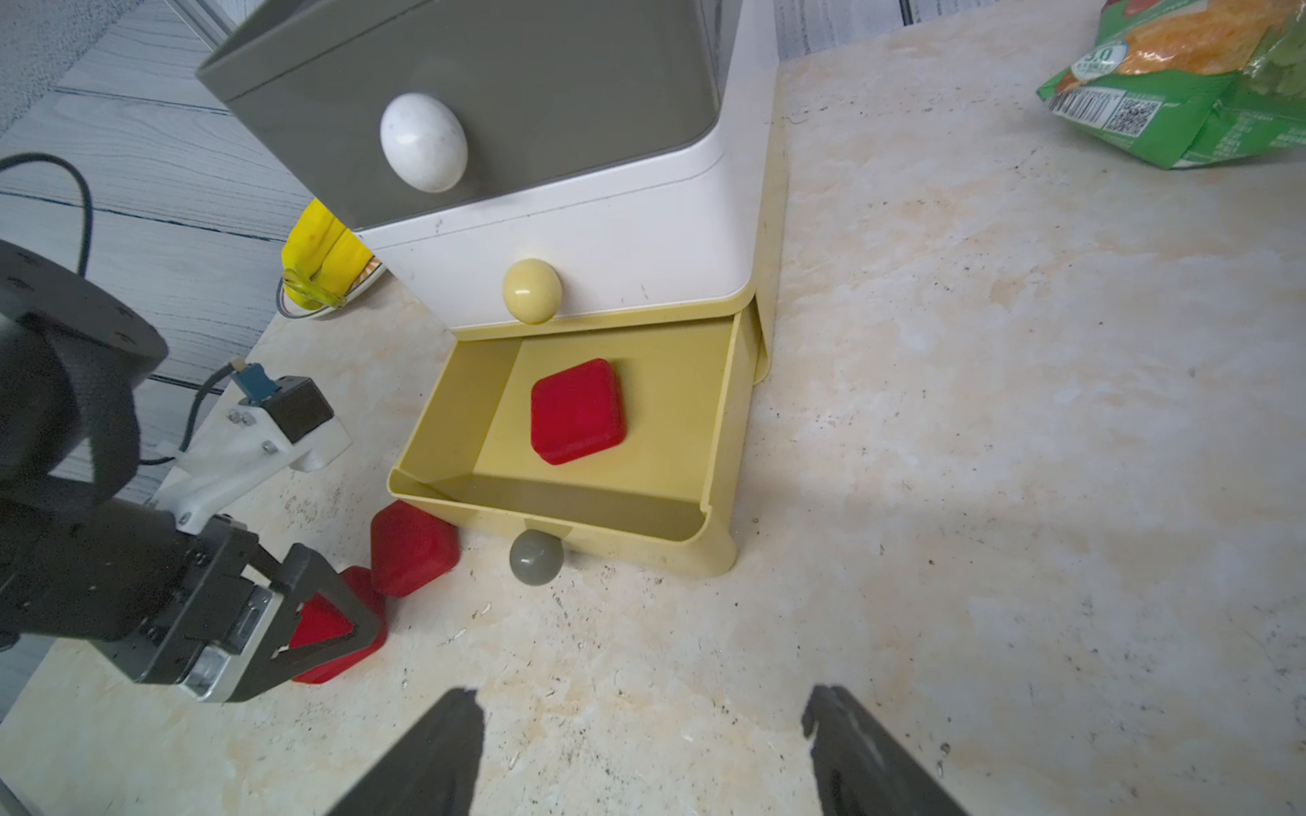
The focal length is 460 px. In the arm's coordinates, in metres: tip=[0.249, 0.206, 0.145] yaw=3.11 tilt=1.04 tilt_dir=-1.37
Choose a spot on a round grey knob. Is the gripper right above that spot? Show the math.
Round grey knob: pixel (534, 556)
Spot straight below the gripper: (757, 710)
Error right in the picture ≈ -0.099 m
Error up in the picture ≈ 0.062 m
Picture right, in the arm's axes = (cos(yaw), sin(yaw)) = (cos(3.11), sin(3.11)) = (-1.000, 0.032)
Picture up, in the arm's axes = (-sin(yaw), cos(yaw)) = (-0.032, -1.000)
Move = error right × picture right + error up × picture up = -0.099 × (-1.000, 0.032) + 0.062 × (-0.032, -1.000) = (0.097, -0.065) m
New position = tip + move = (0.249, 0.206) + (0.097, -0.065) = (0.346, 0.141) m
Length of the move = √(0.097² + (-0.065)²) = 0.117 m
Lined up (within 0.02 m)? 0.117 ≥ 0.02, so no
